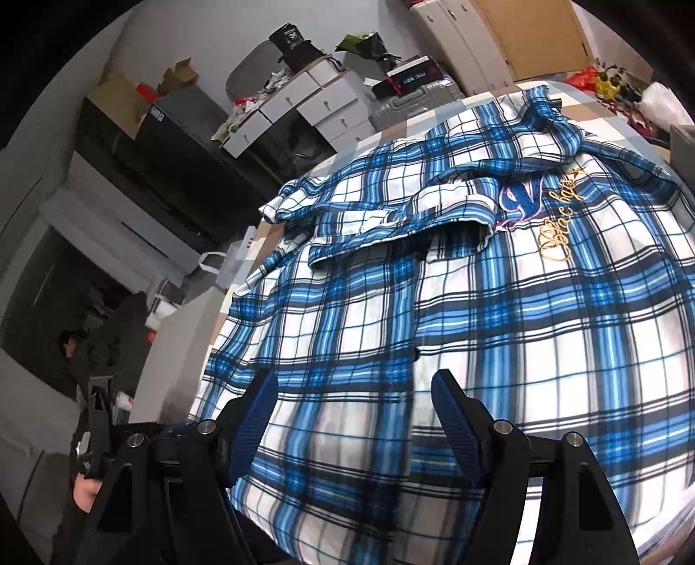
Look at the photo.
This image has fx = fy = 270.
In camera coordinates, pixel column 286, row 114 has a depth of 50.4 inches.
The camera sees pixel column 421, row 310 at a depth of 8.0 inches.
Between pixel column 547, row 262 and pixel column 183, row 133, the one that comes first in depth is pixel column 547, row 262.
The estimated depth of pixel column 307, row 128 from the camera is 54.9 inches.
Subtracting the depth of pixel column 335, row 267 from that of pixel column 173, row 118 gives 31.9 inches.
